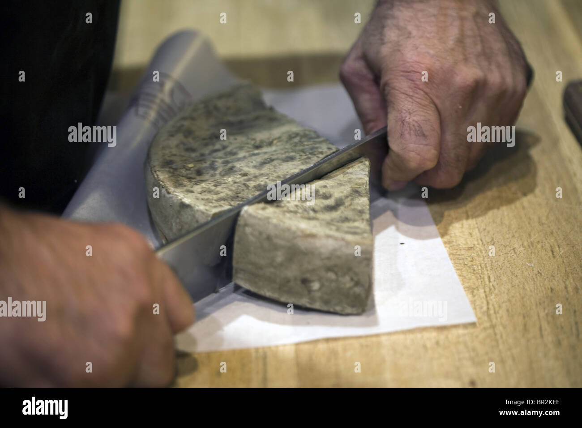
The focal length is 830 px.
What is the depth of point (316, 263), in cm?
55.7
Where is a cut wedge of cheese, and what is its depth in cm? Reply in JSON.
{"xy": [310, 244], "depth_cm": 55.3}
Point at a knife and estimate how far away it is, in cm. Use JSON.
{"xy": [220, 228], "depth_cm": 56.3}
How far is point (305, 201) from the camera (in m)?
0.594
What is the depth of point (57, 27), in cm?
60.5
